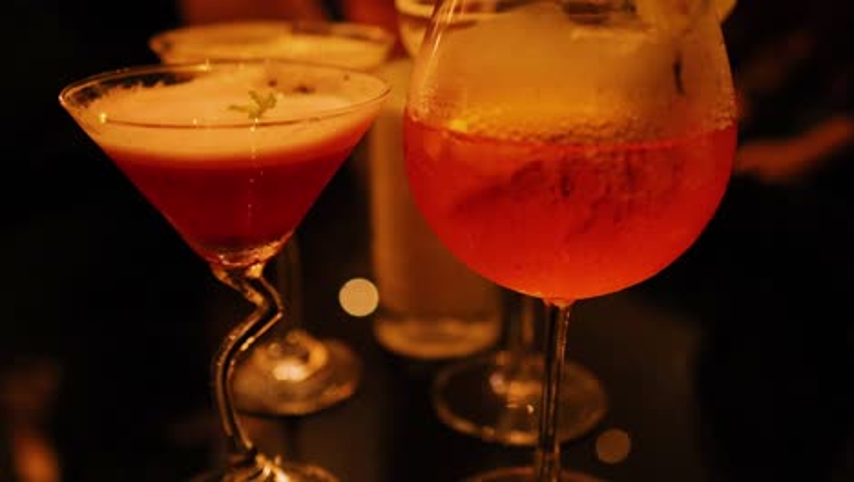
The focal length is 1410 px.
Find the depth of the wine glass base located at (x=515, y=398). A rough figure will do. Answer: 0.57 metres
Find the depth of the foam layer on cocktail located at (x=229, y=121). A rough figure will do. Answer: 0.45 metres
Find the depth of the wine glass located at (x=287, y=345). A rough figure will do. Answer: 0.60 metres
